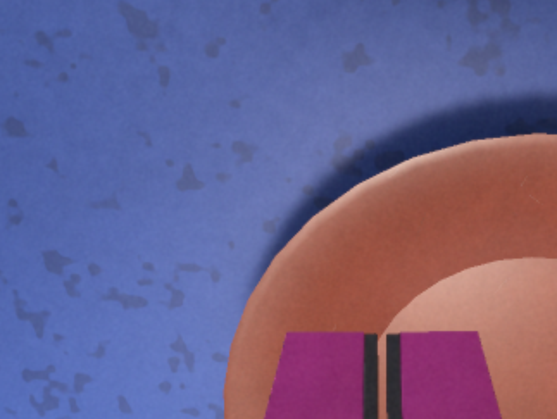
- How far away from the viewer does the spot at pixel <68, 330> sit?
- 24.3 cm
- please estimate depth for the spot at pixel <40, 418>
- 25.8 cm
- Depth reading at the spot at pixel <545, 21>?
- 18.1 cm
- How far is the spot at pixel <87, 43> from where the picture was taken?
- 20.9 cm
- The spot at pixel <130, 23> — depth?
- 20.4 cm
- Camera-to-spot at pixel <252, 362> range?
- 21.6 cm
- How far off is the spot at pixel <440, 276> from whoever took this picture?
- 20.6 cm
- Kindly provide the distance between the spot at pixel <545, 21> and the spot at pixel <87, 43>.
- 11.6 cm
